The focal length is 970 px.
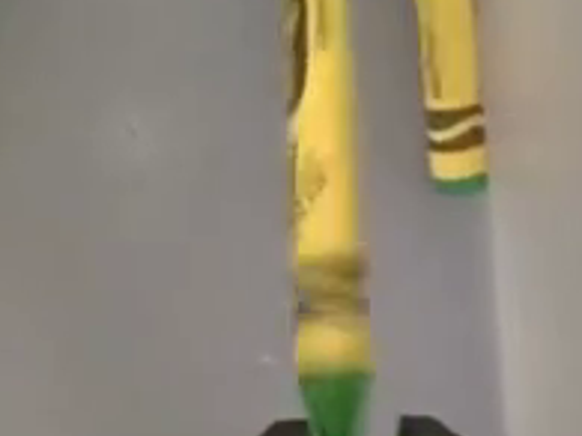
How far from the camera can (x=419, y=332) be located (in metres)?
0.165

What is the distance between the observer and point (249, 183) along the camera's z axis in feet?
0.517

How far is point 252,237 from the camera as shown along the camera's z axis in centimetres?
16.0

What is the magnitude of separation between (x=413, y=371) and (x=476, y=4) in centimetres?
6.1

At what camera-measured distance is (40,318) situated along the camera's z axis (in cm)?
16.2

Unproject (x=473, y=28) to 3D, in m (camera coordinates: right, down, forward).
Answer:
(0.026, -0.027, 0.145)

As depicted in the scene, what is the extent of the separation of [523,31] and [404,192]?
0.031m

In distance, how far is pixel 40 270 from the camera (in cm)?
16.0

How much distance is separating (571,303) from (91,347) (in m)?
0.083

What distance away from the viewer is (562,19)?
0.154m

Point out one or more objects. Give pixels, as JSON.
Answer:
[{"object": "yellow-green crayon", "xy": [323, 120]}]

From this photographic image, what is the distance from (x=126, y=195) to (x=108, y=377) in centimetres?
3.2

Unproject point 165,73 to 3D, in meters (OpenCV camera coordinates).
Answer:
(-0.019, -0.022, 0.153)

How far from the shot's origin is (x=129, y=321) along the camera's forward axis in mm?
163

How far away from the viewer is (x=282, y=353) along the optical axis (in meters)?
0.166
